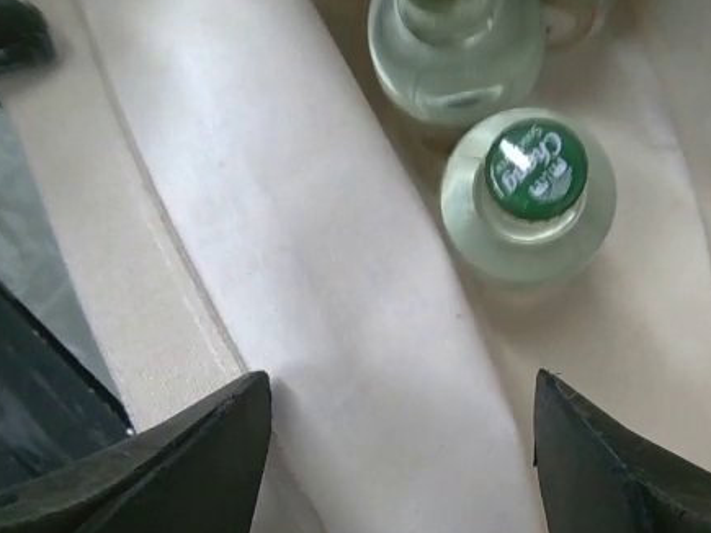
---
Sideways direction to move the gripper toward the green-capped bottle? right
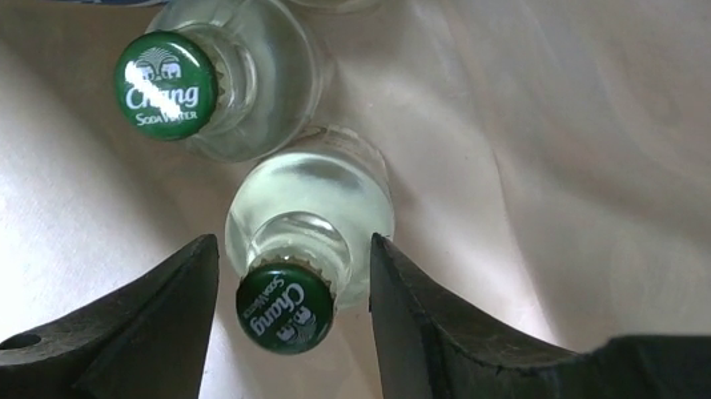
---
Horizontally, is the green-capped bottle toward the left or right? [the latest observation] left
